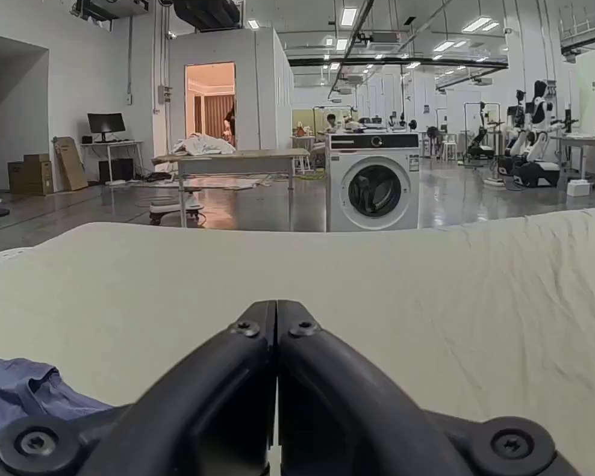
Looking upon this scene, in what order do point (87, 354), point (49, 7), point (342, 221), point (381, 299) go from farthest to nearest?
point (49, 7), point (342, 221), point (381, 299), point (87, 354)

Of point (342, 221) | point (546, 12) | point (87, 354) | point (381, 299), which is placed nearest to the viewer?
point (87, 354)

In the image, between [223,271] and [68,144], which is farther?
[68,144]

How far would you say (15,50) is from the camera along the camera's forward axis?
11.252ft

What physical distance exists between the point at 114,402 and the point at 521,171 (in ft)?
17.27

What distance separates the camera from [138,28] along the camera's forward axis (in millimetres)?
5353

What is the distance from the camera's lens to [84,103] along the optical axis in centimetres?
486.2

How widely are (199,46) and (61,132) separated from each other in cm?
348.9

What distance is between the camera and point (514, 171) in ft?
14.60

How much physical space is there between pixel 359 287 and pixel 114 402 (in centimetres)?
47.6

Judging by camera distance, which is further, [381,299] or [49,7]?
[49,7]

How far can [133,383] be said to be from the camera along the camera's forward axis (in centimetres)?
38.8

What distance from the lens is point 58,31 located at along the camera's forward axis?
3859 millimetres

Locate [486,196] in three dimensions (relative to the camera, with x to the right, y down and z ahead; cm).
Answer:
(251.6, -43.5, 411.4)

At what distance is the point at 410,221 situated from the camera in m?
2.20

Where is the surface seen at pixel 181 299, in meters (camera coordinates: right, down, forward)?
(-0.214, 0.122, 0.619)

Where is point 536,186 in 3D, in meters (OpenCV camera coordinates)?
(3.503, -0.549, 4.212)

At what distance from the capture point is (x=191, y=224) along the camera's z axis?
3.21 meters

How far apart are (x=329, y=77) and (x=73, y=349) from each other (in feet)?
27.97

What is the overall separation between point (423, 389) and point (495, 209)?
370.4cm

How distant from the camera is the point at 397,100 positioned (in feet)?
24.72

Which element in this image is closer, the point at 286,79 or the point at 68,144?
the point at 68,144

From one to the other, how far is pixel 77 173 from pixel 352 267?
17.965ft
